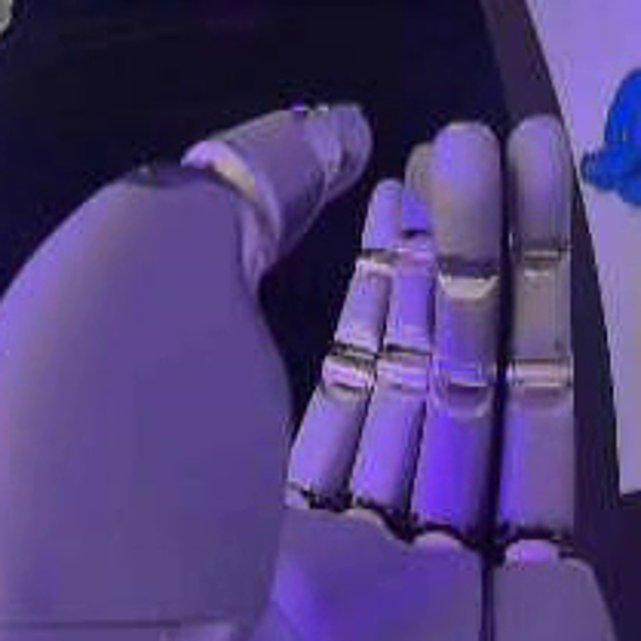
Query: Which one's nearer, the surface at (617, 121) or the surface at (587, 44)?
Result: The surface at (617, 121) is closer to the camera.
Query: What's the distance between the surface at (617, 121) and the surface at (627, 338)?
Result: I get 10.1cm.
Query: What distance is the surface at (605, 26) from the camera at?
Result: Around 21.3cm.
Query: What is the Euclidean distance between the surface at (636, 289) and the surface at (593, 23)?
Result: I get 14.7cm.
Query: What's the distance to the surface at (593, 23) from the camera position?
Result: It's about 22.9cm away.
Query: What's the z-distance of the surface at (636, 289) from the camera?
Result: The camera is 21.2cm from the surface at (636, 289).
